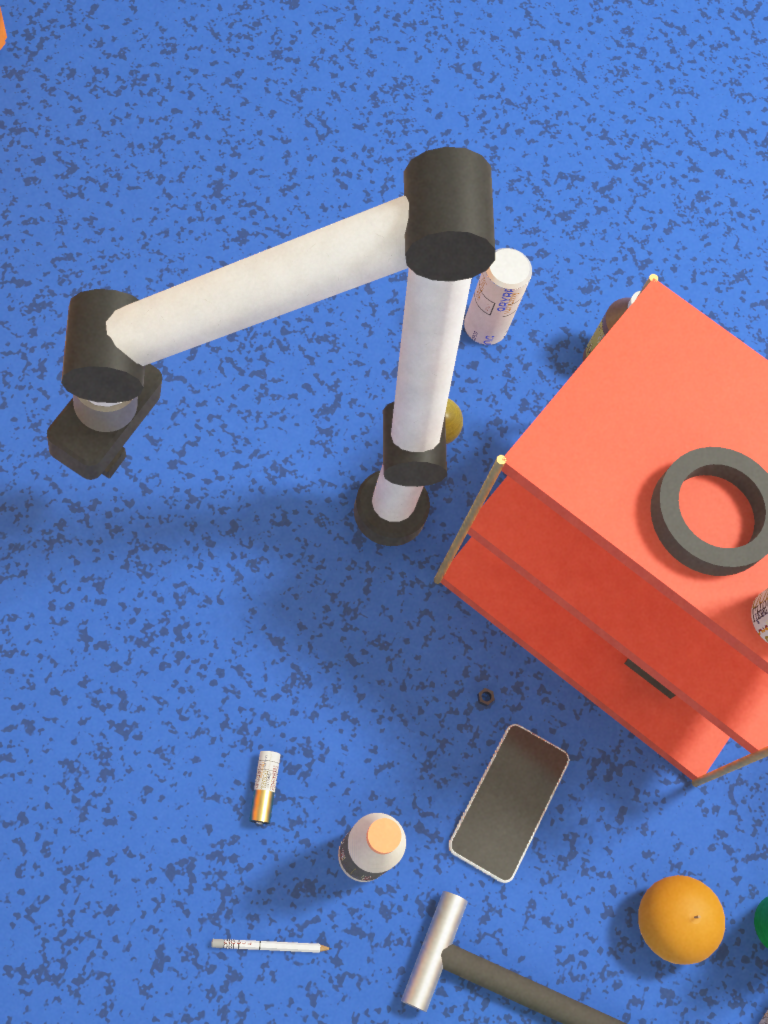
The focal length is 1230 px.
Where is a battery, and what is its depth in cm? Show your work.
Pixel: (264, 787)
Edge pixels: (259, 823), (270, 751)
Size in the image = √((270 − 259)² + (823 − 751)²) = 73 px
Real size ≈ 7.2 cm
Distance from the camera = focal length × real size / size in the image = 1230 × 7.2 / 73 = 121.3 cm
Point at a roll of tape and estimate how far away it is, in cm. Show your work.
Pixel: (679, 531)
Edge pixels: (709, 447), (709, 574)
Size in the image = 574 − 447 = 127 px
Real size ≈ 11.1 cm
Distance from the camera = focal length × real size / size in the image = 1230 × 11.1 / 127 = 107.5 cm
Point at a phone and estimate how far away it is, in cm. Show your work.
Pixel: (509, 803)
Edge pixels: (477, 868), (542, 738)
Size in the image = √((542 − 477)² + (868 − 738)²) = 145 px
Real size ≈ 15.1 cm
Distance from the camera = focal length × real size / size in the image = 1230 × 15.1 / 145 = 128.1 cm
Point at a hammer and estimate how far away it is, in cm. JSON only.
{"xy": [484, 973], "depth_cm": 118.8}
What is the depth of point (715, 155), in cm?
162.0
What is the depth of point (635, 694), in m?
1.318
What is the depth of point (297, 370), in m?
1.428
